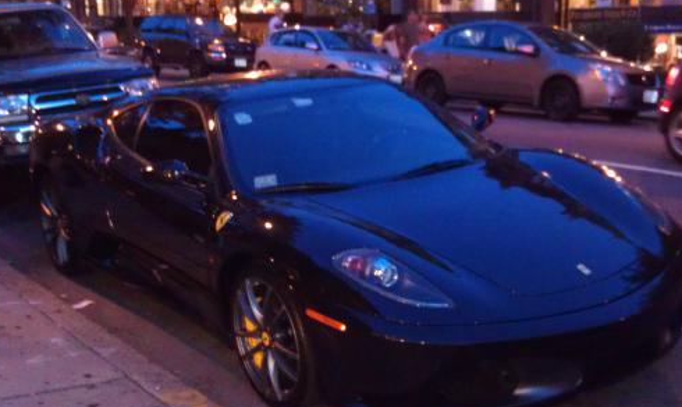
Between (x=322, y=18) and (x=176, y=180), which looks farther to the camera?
(x=322, y=18)

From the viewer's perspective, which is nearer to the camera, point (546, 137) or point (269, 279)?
point (269, 279)

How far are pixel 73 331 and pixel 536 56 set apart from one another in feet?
37.6

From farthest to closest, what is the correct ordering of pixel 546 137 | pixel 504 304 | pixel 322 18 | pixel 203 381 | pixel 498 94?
pixel 322 18 > pixel 498 94 > pixel 546 137 > pixel 203 381 > pixel 504 304

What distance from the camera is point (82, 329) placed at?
614cm

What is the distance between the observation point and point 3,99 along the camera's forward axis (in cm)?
940

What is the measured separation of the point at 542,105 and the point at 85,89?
855cm

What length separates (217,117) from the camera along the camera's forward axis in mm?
5540

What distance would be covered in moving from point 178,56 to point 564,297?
2524 centimetres

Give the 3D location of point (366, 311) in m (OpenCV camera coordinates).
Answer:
(0.10, 0.42, 4.19)

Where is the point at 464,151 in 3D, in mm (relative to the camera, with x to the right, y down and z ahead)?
(665, -282, 5756)

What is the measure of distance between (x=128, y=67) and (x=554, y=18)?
73.6 ft

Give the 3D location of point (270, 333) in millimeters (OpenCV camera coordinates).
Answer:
(-314, 582, 4767)

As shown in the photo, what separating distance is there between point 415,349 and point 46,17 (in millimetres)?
8210

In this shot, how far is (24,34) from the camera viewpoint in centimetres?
1090

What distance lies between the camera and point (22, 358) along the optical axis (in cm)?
567

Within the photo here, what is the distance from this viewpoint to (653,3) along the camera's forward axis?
2662 cm

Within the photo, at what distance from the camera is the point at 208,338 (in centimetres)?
605

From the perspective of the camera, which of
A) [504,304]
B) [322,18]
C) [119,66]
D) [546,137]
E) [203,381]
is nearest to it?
[504,304]

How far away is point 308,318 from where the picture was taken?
441 centimetres

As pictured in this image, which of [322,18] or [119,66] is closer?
[119,66]

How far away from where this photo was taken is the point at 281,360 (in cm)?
477

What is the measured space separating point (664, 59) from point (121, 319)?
789 inches
